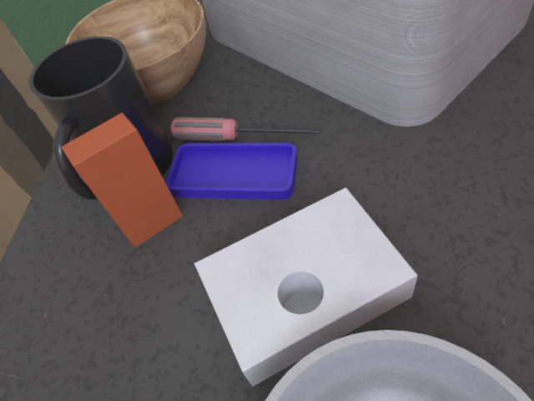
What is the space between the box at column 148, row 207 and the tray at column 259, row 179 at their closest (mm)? ~4 mm
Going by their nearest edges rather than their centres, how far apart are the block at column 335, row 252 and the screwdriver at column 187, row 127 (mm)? ~78 mm
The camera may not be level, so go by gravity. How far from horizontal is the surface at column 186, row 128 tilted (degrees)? ~50 degrees
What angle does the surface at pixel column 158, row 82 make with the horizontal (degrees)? ~69 degrees
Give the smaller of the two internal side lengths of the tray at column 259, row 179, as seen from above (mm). ~45 mm
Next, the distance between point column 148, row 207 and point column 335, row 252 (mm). ~141 mm
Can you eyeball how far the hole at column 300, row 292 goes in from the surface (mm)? ~30 mm
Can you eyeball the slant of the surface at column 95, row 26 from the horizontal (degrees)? ~78 degrees
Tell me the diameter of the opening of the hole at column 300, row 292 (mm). ~28 mm
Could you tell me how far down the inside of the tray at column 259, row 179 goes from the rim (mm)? ~8 mm
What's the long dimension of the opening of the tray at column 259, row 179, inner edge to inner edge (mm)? ~99 mm
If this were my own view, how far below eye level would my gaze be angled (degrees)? ~52 degrees
